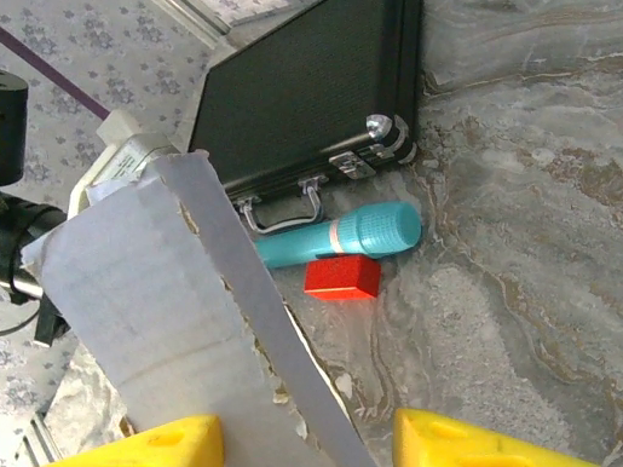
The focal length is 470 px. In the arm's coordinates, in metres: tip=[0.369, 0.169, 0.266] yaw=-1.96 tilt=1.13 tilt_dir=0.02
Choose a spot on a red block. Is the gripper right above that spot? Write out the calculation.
Red block: pixel (342, 277)
Where the gripper would land: (308, 433)
Offset right in the image ≈ -0.137 m, ignoring height (the point only appears right of the landing spot because of the viewpoint)
Offset up in the image ≈ 0.168 m
Image right, in the arm's axes = (cos(yaw), sin(yaw)) = (cos(-1.96), sin(-1.96)) = (-0.379, -0.925)
Image up, in the arm's axes = (-sin(yaw), cos(yaw)) = (0.925, -0.379)
Move = offset right × image right + offset up × image up = -0.137 × (-0.379, -0.925) + 0.168 × (0.925, -0.379) = (0.207, 0.063) m
Goal = tip + move = (0.369, 0.169) + (0.207, 0.063) = (0.576, 0.232) m
Length of the move = √(0.207² + 0.063²) = 0.216 m
Lined up (within 0.02 m)? 0.216 ≥ 0.02, so no
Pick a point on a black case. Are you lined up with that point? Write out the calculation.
Black case: pixel (286, 108)
Where the gripper would land: (308, 433)
Offset right in the image ≈ -0.164 m
Offset up in the image ≈ 0.351 m
Image right, in the arm's axes = (cos(yaw), sin(yaw)) = (cos(-1.96), sin(-1.96)) = (-0.379, -0.925)
Image up, in the arm's axes = (-sin(yaw), cos(yaw)) = (0.925, -0.379)
Move = offset right × image right + offset up × image up = -0.164 × (-0.379, -0.925) + 0.351 × (0.925, -0.379) = (0.387, 0.019) m
Goal = tip + move = (0.369, 0.169) + (0.387, 0.019) = (0.756, 0.188) m
Length of the move = √(0.387² + 0.019²) = 0.387 m
Lined up (within 0.02 m)? 0.387 ≥ 0.02, so no
